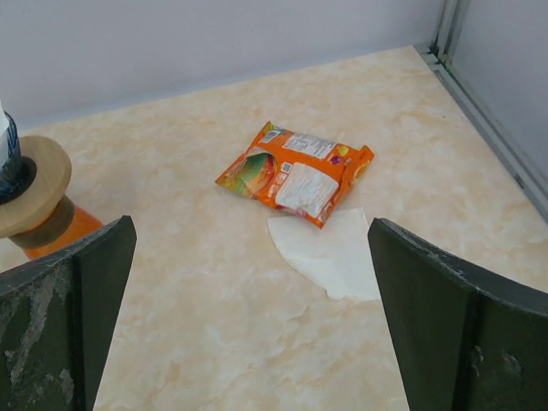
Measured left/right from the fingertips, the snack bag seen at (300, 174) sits 5.1 cm to the right.
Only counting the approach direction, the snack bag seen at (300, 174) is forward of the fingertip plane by 22.5 cm.
